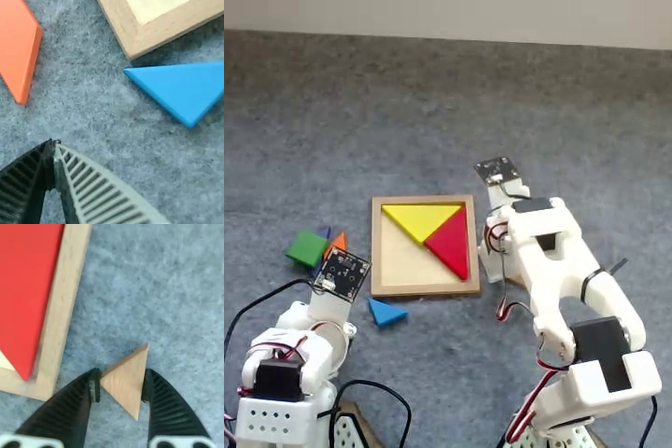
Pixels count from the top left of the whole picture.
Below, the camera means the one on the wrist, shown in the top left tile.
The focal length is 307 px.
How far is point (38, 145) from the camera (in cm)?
12.5
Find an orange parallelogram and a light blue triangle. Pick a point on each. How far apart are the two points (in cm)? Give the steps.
Orange parallelogram: pixel (4, 20), depth ≈ 12.9 cm
Light blue triangle: pixel (190, 87), depth ≈ 11.3 cm
Gap across the image ≈ 7.7 cm
Depth gap = 12.9 − 11.3 = 1.6 cm
Total distance = √(gap across the image² + depth gap²) = √(7.7² + 1.6²) = 7.9 cm
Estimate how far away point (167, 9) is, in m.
0.121
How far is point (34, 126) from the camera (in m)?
0.132
